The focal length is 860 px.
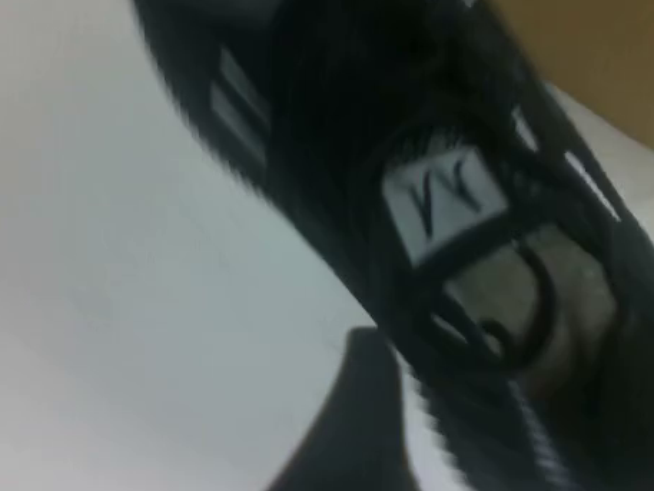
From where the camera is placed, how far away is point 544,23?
1.330 ft

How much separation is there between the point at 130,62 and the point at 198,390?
0.570 feet

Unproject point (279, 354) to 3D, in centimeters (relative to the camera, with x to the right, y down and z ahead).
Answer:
(-2.3, 5.3, 41.6)

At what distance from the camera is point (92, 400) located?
41.0 cm

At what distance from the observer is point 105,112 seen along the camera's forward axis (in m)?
0.441

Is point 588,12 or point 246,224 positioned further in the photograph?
point 246,224

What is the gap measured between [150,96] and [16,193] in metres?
0.084

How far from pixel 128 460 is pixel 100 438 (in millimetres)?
17

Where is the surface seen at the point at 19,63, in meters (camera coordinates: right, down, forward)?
(-0.160, -0.095, 0.445)

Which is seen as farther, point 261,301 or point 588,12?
point 261,301

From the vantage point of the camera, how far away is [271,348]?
417 millimetres

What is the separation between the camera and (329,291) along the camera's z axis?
424 millimetres

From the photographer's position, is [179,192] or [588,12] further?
[179,192]

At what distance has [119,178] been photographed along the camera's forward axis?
435mm

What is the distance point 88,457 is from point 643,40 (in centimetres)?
30.8

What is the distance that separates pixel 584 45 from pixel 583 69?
0.020 m

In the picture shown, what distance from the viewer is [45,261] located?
0.425 meters

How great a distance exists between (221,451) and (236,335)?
0.179 feet

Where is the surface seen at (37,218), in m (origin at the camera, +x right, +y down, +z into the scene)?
(-0.145, -0.014, 0.429)

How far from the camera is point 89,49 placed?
0.448m

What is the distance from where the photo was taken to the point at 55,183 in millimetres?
433
